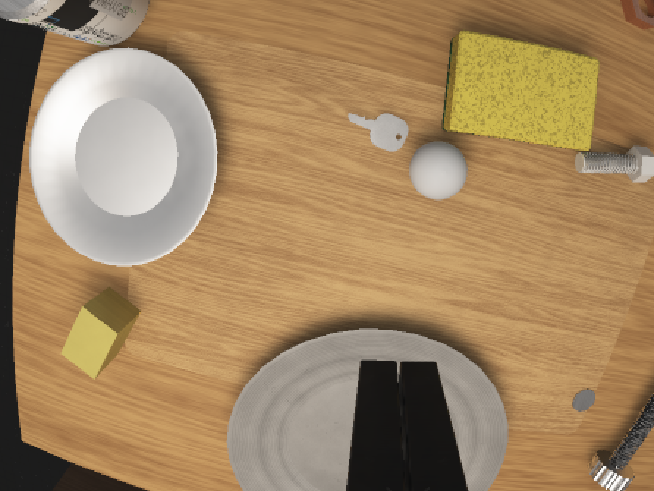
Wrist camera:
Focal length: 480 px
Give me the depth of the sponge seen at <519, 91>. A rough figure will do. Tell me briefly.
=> 29 cm from the camera.
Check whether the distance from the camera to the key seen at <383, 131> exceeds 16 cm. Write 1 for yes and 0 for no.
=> 1
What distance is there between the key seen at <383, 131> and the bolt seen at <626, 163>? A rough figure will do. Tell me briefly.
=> About 19 cm apart.
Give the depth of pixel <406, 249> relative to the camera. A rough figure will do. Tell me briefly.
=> Roughly 35 cm.
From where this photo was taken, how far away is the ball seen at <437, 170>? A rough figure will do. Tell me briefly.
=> 30 cm from the camera.
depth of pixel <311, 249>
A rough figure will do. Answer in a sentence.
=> It's about 35 cm away.
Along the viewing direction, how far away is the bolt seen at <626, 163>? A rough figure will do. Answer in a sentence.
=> It's 31 cm away.
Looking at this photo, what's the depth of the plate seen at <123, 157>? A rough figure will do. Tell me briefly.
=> 34 cm, roughly.
